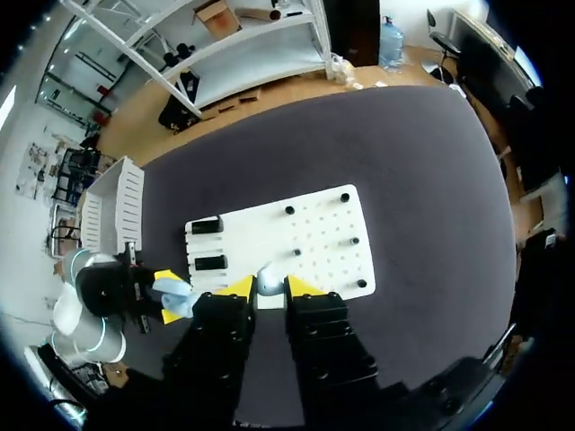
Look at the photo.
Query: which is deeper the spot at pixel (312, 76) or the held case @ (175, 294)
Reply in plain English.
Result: Of the two, the spot at pixel (312, 76) and the held case @ (175, 294), the farther is the spot at pixel (312, 76).
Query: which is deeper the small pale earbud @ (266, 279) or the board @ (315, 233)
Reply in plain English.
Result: Of the two, the small pale earbud @ (266, 279) and the board @ (315, 233), the farther is the board.
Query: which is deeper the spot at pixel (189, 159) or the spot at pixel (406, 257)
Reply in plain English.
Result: Of the two, the spot at pixel (189, 159) and the spot at pixel (406, 257), the farther is the spot at pixel (189, 159).
